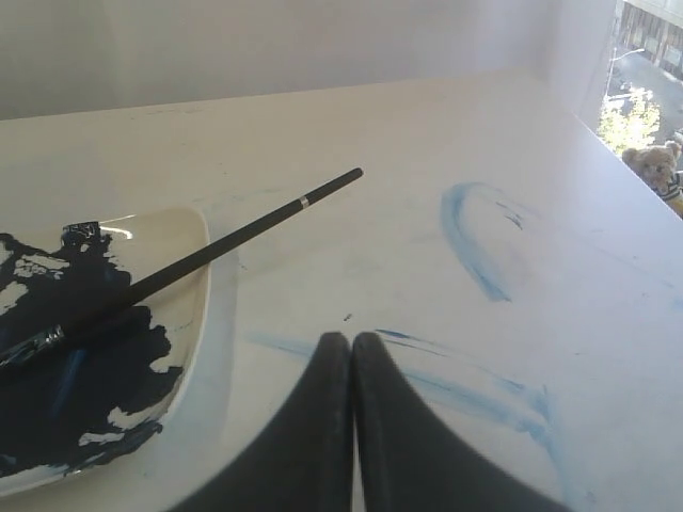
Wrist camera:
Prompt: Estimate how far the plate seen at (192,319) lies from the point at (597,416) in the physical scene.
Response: 25.2 centimeters

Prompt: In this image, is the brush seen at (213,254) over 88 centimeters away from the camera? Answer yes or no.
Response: No

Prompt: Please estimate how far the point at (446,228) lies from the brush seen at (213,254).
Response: 18.5 centimeters

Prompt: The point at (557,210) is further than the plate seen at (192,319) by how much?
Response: 7.5 centimeters

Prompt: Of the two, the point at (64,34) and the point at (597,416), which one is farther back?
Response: The point at (64,34)

